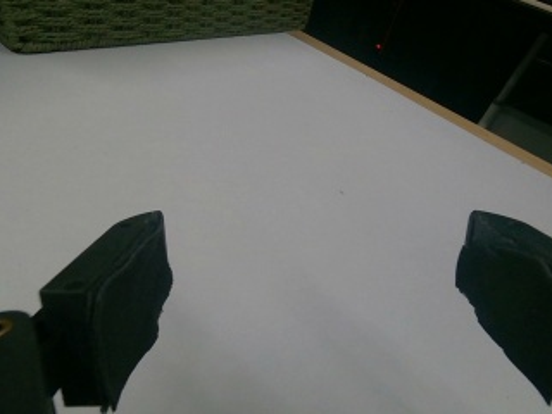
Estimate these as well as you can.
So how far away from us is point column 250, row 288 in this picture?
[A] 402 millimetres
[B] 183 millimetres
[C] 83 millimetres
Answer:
[B]
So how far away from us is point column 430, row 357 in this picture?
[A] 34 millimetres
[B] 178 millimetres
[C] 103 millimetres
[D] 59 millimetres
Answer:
[B]
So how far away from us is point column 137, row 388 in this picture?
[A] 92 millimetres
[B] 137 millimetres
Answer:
[B]
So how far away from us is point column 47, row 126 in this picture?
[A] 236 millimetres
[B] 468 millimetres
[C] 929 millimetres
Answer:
[A]
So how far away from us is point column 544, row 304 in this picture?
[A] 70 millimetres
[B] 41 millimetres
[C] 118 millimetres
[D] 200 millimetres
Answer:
[A]
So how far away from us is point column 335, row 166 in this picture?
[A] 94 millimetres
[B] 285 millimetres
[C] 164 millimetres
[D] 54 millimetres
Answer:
[B]
